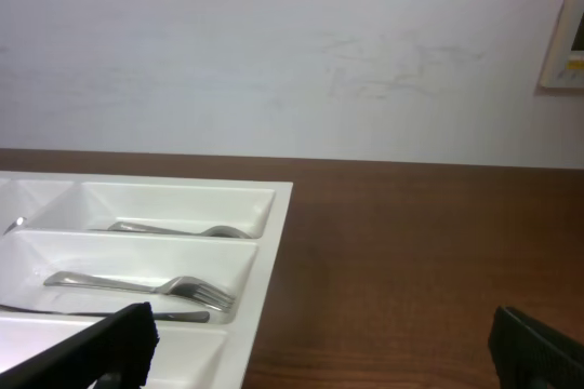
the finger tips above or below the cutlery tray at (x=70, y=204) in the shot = below
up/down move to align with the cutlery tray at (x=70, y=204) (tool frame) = 10.9 centimetres down
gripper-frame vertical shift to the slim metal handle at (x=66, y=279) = 14.5 centimetres down
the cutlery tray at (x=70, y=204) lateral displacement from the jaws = 29.1 centimetres to the left
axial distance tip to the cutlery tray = 28.8 centimetres
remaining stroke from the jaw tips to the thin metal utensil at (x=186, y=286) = 18.8 centimetres
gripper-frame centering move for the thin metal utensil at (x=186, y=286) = 12.5 centimetres to the left, 14.4 centimetres down
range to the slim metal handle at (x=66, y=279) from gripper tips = 34.7 centimetres
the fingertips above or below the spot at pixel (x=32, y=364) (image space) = above
